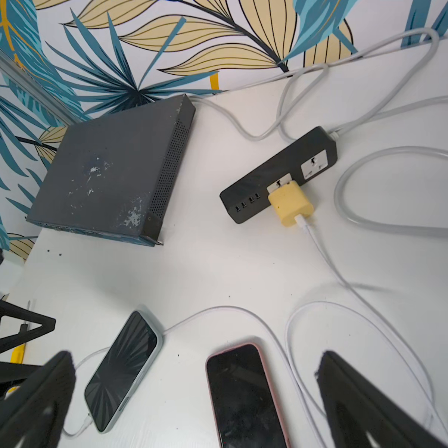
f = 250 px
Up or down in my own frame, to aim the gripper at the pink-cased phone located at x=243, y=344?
down
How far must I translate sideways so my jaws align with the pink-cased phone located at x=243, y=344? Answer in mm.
57 millimetres to the right
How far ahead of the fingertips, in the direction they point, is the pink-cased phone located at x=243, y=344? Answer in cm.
14.7 centimetres
